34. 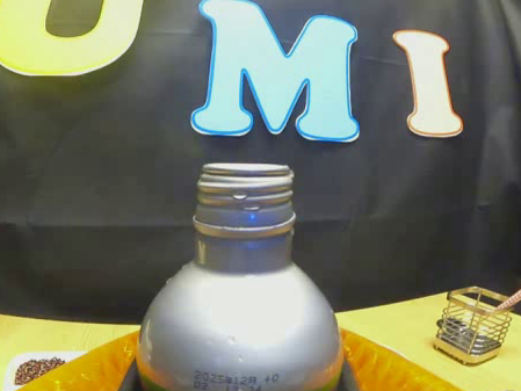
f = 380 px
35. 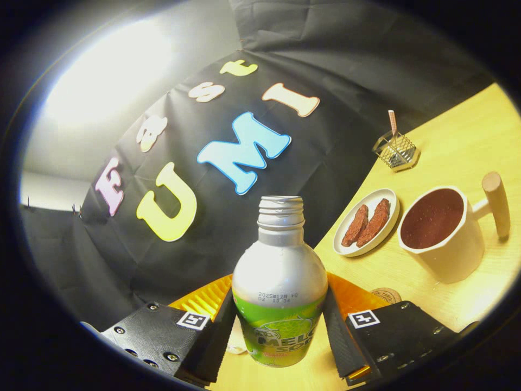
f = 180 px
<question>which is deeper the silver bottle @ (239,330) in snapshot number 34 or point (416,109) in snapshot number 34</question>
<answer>point (416,109) in snapshot number 34</answer>
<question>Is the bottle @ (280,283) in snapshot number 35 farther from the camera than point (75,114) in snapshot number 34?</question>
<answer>no</answer>
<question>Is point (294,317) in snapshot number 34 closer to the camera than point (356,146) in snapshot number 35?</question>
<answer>yes</answer>
